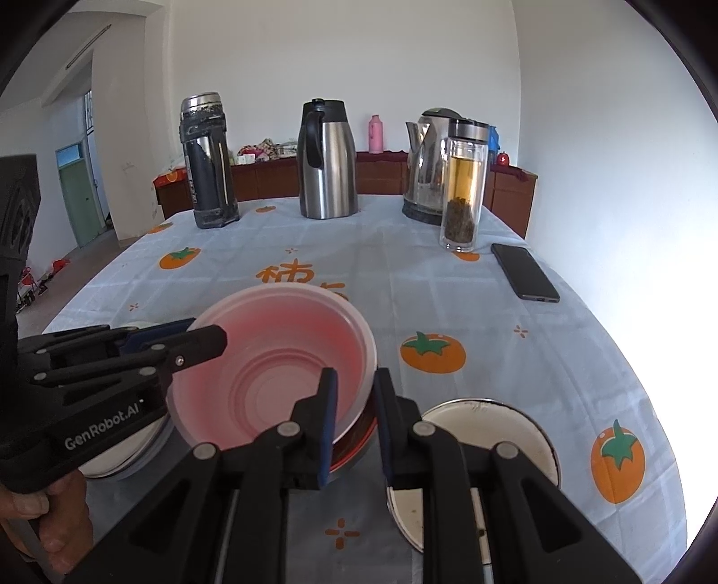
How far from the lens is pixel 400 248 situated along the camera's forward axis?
0.435 m

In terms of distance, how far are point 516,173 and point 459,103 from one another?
2.726 ft

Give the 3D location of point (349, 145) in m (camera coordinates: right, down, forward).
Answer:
(-0.004, -0.334, 0.497)

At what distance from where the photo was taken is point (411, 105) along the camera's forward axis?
1.936 m

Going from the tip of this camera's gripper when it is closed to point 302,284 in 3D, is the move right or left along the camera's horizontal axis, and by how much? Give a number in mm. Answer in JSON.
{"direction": "left", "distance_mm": 32}

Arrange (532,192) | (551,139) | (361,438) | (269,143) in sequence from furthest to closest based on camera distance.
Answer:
(269,143)
(532,192)
(551,139)
(361,438)

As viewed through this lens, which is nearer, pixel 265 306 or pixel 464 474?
pixel 464 474

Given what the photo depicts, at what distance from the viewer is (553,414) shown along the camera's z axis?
179mm

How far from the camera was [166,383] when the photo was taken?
9.5 centimetres

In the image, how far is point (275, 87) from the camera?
1896 mm

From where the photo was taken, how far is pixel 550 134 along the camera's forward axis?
1.420m

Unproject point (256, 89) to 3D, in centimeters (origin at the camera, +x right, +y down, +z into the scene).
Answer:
(-90.3, -208.8, 190.5)

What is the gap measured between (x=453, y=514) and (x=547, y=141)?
8.373 feet

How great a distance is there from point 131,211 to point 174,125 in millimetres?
1372

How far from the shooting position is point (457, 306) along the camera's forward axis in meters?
0.309

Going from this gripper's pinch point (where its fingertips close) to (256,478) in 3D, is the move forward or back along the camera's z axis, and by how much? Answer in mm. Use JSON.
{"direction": "back", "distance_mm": 72}

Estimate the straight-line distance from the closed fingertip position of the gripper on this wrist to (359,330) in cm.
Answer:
3.0

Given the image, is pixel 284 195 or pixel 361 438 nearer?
pixel 361 438

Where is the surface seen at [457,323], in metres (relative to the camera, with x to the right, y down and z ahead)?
(0.116, 0.017, 0.284)

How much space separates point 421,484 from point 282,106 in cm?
283.2

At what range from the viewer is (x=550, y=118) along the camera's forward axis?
1350 millimetres

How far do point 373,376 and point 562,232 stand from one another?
7.204ft

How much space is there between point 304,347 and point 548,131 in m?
2.502

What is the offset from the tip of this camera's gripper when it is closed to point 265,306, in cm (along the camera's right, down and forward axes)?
(-5.7, -3.7, 4.4)

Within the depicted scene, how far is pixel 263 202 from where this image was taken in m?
0.709

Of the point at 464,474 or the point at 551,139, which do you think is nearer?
the point at 464,474

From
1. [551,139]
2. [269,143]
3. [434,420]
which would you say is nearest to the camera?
[434,420]
